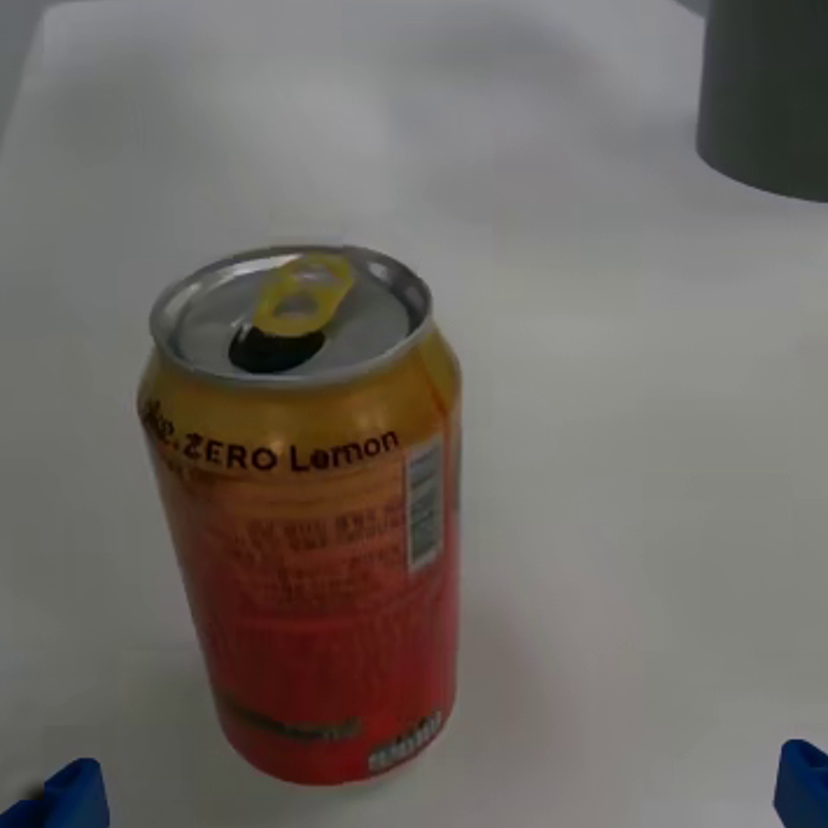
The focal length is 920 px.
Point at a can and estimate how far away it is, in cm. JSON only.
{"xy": [309, 451], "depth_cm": 16.3}
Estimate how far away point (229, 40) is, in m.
0.810
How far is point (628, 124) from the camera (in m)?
0.647
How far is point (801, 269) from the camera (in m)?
0.473
